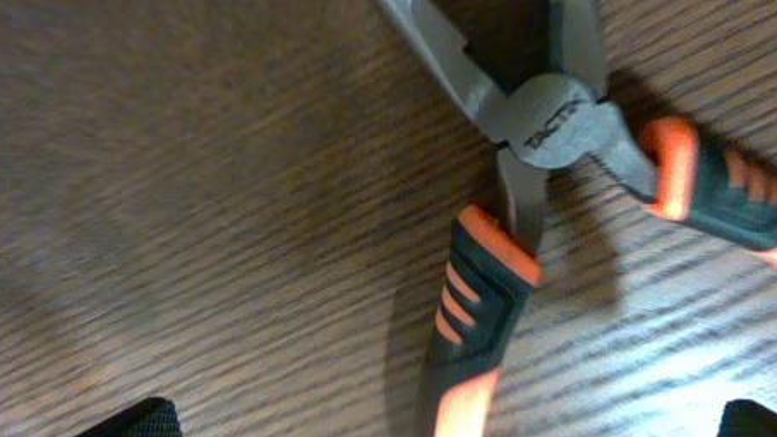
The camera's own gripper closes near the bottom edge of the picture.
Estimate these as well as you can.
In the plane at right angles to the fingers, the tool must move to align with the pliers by 1.8 centimeters to the right and 4.8 centimeters up.
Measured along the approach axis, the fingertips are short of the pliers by 2.1 centimeters.
